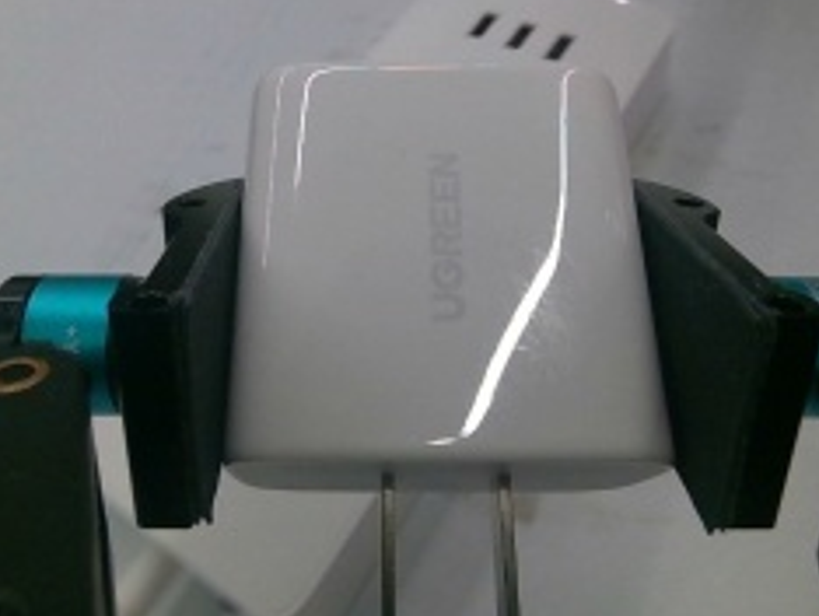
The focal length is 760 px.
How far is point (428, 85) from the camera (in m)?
0.098
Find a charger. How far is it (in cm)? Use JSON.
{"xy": [442, 362], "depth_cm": 8.5}
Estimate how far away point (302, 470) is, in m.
0.086
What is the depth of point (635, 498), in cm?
19.1
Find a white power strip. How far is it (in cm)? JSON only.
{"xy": [285, 554], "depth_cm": 17.0}
